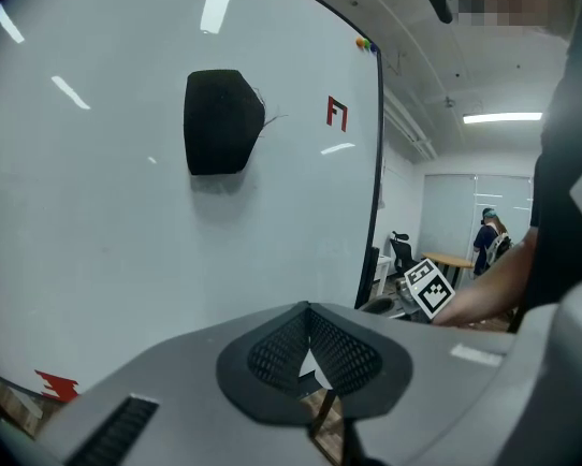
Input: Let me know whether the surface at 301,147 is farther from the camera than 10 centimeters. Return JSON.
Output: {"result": true}
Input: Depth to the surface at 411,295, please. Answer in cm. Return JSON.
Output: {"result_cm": 23.2}
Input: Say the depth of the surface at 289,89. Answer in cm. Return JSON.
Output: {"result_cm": 19.1}
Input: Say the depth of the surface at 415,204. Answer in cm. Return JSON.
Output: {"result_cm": 293.6}
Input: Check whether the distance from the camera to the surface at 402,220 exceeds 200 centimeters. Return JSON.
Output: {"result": true}
